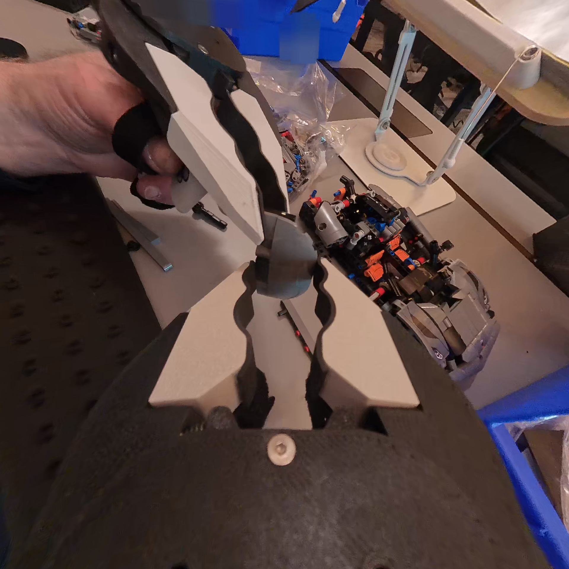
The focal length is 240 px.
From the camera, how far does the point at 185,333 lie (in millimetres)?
83

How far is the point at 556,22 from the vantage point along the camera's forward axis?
198 millimetres

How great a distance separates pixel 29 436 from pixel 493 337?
0.377 metres

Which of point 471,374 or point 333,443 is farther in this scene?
point 471,374

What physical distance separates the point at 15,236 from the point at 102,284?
7.9 centimetres

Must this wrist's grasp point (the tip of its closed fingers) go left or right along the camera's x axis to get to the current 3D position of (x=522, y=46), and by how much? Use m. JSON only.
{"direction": "right", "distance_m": 0.202}

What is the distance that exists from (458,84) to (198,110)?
8.441 ft

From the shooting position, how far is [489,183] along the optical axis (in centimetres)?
45.8

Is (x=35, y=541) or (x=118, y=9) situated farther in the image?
(x=118, y=9)

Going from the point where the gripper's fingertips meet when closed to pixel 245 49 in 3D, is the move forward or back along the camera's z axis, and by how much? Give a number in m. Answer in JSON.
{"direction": "forward", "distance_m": 0.305}

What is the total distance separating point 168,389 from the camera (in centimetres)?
6.5

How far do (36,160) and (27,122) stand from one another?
0.030m

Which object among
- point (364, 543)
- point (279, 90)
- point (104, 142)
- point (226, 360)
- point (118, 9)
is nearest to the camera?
point (364, 543)

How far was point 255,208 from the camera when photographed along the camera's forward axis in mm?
112

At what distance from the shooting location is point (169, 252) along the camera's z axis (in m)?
0.234

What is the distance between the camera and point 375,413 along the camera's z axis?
6.2 cm

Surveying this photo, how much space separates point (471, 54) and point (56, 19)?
58.5cm

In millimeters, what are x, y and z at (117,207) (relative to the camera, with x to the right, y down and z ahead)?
(-166, -76, 238)

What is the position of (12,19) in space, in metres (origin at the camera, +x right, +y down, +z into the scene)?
(-0.392, -0.382, 0.344)

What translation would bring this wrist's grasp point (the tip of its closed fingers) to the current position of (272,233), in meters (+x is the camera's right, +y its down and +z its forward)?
(-0.007, -0.011, -0.034)

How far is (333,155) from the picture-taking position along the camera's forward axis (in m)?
0.336

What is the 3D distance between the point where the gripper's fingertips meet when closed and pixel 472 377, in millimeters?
245

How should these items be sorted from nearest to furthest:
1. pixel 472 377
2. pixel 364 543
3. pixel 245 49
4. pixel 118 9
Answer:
pixel 364 543, pixel 118 9, pixel 472 377, pixel 245 49

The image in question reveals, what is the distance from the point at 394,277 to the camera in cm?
25.7

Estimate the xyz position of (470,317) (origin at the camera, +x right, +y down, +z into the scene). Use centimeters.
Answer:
(17.8, 3.1, 22.8)

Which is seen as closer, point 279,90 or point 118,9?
point 118,9

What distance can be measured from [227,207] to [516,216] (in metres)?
0.547
